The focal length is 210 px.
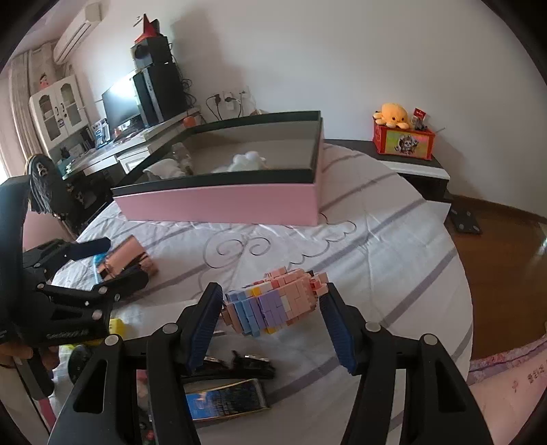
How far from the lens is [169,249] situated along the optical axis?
0.209 m

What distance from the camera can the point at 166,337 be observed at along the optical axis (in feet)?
0.219

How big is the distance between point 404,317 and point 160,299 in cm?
19.5

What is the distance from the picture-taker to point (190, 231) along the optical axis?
224mm

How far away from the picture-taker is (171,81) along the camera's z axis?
924 mm

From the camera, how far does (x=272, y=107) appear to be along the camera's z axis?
111.0 centimetres

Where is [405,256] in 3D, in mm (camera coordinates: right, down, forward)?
(114, 18, 149)

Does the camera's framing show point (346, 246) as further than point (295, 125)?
No

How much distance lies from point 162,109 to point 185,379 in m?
1.275

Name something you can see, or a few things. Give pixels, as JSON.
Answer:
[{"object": "plain white wall", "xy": [308, 51]}, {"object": "white wall-mounted air conditioner", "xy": [77, 32]}, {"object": "white glass-door cabinet", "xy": [58, 109]}]

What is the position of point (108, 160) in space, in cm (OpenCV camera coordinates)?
(-99.9, -45.7, 96.5)

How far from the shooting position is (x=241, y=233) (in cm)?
20.7

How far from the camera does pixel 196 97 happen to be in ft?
3.728

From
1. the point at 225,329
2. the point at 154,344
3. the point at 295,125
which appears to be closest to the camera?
the point at 154,344

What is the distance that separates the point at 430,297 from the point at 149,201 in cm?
30.5

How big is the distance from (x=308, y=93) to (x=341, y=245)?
1169 mm

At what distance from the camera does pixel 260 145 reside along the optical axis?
36.2 cm

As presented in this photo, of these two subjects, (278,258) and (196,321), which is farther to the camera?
(278,258)
